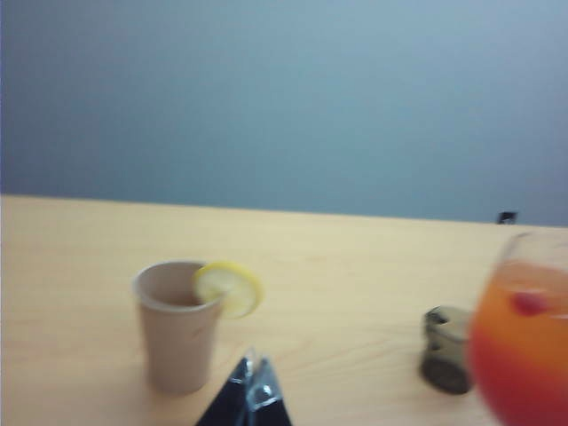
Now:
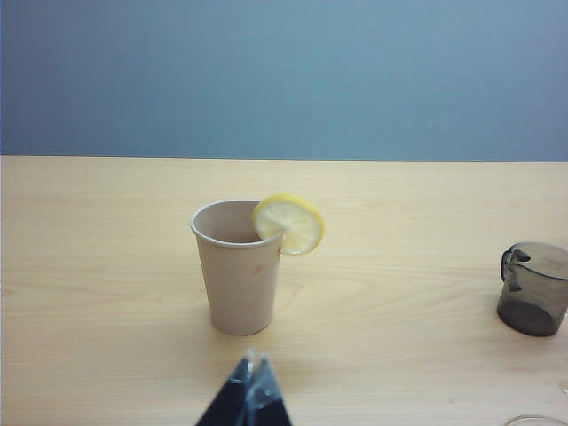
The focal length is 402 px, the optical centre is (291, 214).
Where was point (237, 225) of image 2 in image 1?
[179, 285]
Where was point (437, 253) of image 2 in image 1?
[371, 309]
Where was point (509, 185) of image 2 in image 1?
[439, 241]
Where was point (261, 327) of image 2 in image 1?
[197, 388]
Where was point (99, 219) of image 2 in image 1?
[37, 267]
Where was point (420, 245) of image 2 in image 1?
[355, 300]
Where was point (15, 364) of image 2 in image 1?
out of view
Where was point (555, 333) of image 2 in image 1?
[468, 390]
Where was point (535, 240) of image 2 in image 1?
[458, 297]
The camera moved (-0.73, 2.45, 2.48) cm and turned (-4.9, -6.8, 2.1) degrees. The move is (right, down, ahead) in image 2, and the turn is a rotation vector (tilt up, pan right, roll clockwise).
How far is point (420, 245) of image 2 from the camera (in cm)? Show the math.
Same point in image 1: (355, 300)
Lens distortion: small
With the camera's turn undone = (355, 300) rotated by (4.9, 6.8, -2.1) degrees = (406, 263)
Disparity in y = 263 - 245 = 18 px
Pixels from centre = 263 - 214 = 49 px
Depth = (focal length × move down - pixels from centre × move ahead) / disparity = (402 × 2.45 - 49 × 2.48) / 18 = (984.9 - 121.52) / 18 = 863.38 / 18 = 48.0 cm
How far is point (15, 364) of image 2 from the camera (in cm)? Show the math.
Same point in image 1: out of view, so can't triangulate
Depth ≈ 29.8 cm
